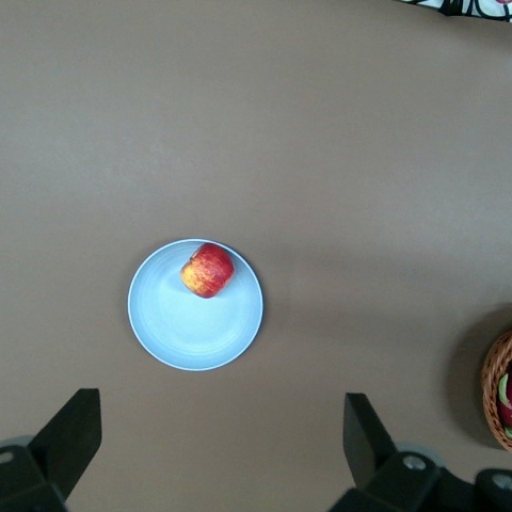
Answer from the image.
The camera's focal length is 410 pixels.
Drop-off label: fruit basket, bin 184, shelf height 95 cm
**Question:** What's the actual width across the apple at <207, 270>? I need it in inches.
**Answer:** about 2.8 inches

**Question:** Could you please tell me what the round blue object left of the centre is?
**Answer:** A plate

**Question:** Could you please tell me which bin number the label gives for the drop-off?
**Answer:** Bin 184

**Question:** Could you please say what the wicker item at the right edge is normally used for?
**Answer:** It is a basket, normally used for holding or carrying things.

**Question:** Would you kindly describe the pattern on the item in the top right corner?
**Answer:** It has bold black curved lines on a white background.

